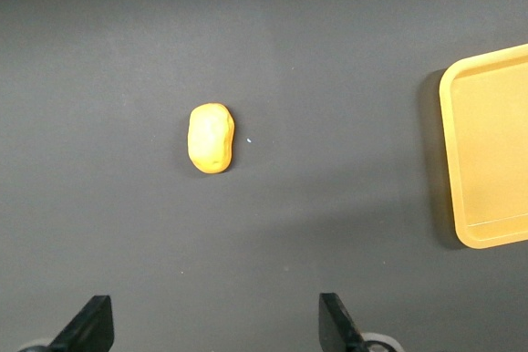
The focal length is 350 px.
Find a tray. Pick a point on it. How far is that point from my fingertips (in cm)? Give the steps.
Where the fingertips would meet: at (216, 317), depth ≈ 16.4 cm
Tray: at (484, 88), depth ≈ 47.7 cm
Forward = object depth - fingertip depth = 47.7 - 16.4 = 31.3 cm
Right of the fingertips ≈ 34.5 cm
Down from the fingertips ≈ -19.2 cm
Distance = sqrt(forward^2 + right^2 + down^2) = sqrt(31.3^2 + 34.5^2 + (-19.2)^2) = 50.4 cm
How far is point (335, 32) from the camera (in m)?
0.472
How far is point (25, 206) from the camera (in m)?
0.527
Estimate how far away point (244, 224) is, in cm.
52.7
